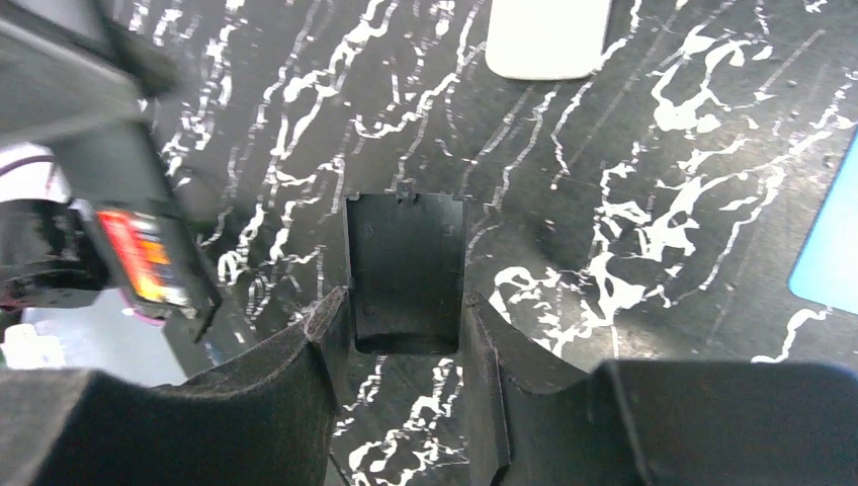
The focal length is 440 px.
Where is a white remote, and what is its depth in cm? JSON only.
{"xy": [546, 32], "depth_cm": 19.9}
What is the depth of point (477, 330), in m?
0.10
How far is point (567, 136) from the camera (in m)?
0.22
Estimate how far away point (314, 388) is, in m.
0.09
